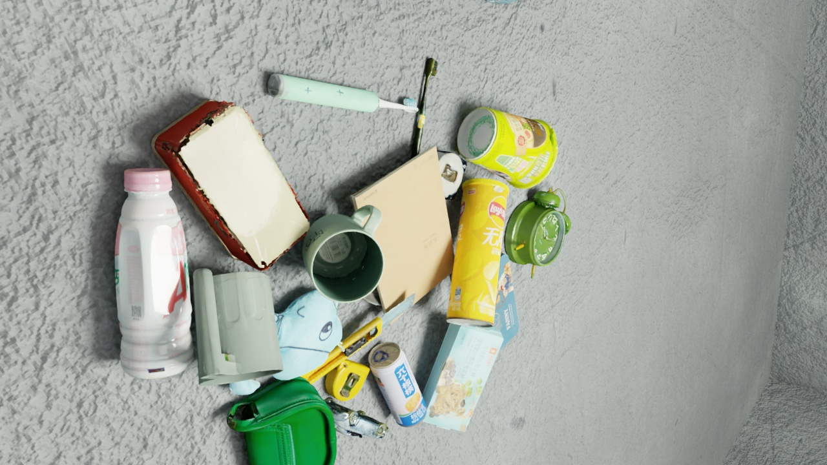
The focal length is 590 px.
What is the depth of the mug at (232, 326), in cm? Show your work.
Edges: (237, 272), (237, 381)
True span ≈ 11.0 cm
Span in pixels = 381 - 272 = 109 px
Depth = focal length × true span / span in pixels = 590 × 11.0 / 109 = 59.5 cm
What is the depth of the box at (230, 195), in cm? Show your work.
Edges: (186, 113), (288, 251)
True span ≈ 17.6 cm
Span in pixels = √((288 - 186)² + (251 - 113)²) = 172 px
Depth = focal length × true span / span in pixels = 590 × 17.6 / 172 = 60.4 cm
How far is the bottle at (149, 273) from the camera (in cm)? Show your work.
Edges: (142, 168), (159, 378)
True span ≈ 20.3 cm
Span in pixels = √((159 - 142)² + (378 - 168)²) = 211 px
Depth = focal length × true span / span in pixels = 590 × 20.3 / 211 = 56.8 cm
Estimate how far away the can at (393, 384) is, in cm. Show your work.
Edges: (380, 343), (414, 425)
True span ≈ 13.0 cm
Span in pixels = √((414 - 380)² + (425 - 343)²) = 89 px
Depth = focal length × true span / span in pixels = 590 × 13.0 / 89 = 86.2 cm
